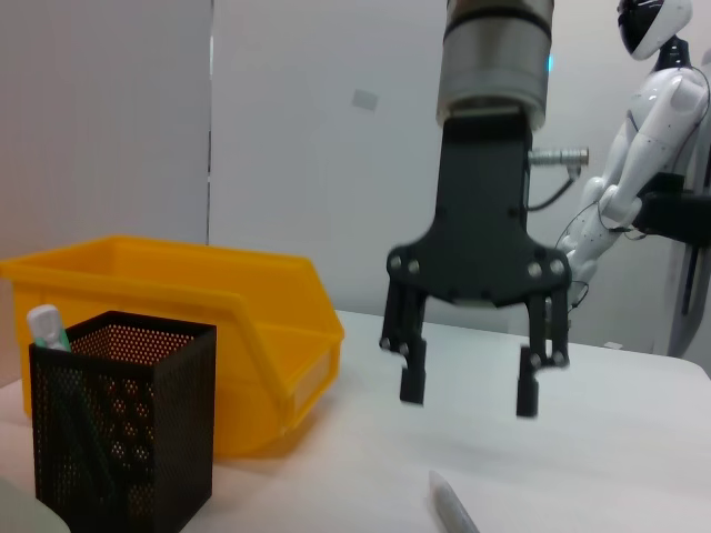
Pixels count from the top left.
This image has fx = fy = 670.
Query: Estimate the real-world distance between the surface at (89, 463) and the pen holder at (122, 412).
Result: 1.5 in
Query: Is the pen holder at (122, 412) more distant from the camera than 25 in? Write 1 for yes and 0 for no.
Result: 0
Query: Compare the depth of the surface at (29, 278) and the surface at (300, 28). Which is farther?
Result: The surface at (300, 28)
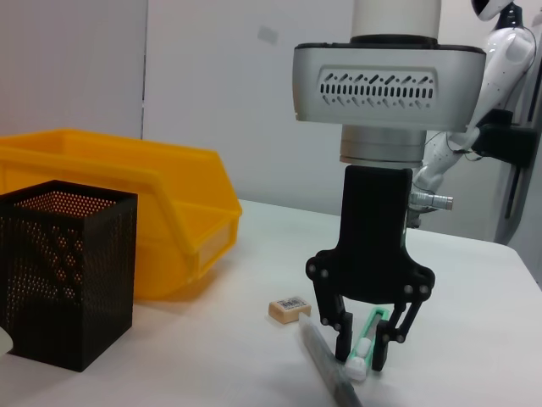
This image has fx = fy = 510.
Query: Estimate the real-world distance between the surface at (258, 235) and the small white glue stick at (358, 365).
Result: 12.8 in
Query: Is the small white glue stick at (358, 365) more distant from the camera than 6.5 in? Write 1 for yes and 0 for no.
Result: 1
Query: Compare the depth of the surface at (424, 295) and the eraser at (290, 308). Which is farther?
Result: The eraser at (290, 308)
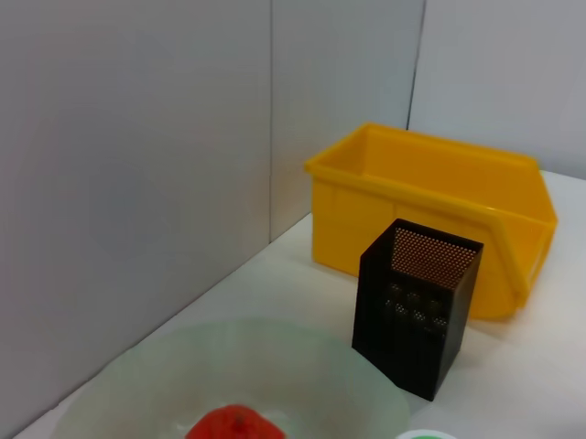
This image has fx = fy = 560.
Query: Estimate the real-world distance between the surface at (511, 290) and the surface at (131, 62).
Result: 14.0 in
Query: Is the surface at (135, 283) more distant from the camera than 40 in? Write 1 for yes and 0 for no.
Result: 0
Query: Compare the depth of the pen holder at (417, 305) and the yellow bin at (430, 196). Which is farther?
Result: The yellow bin
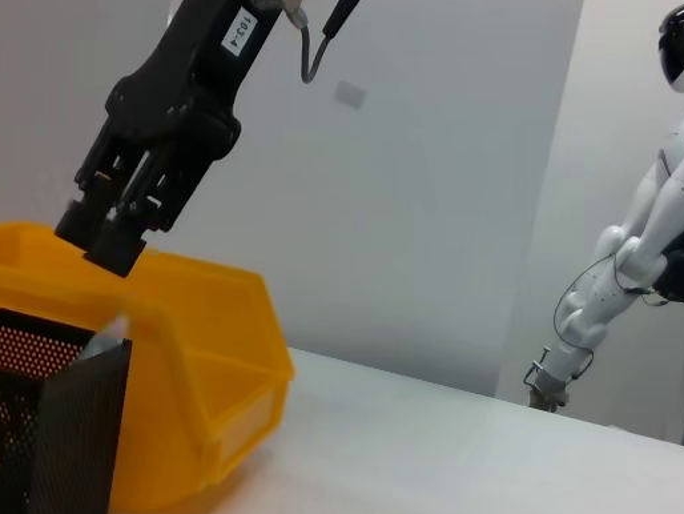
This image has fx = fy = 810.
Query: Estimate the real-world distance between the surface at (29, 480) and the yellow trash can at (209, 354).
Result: 9.2 in
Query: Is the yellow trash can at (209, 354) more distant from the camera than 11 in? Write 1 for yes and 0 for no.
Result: 1
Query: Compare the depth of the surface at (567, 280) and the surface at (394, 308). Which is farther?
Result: The surface at (567, 280)
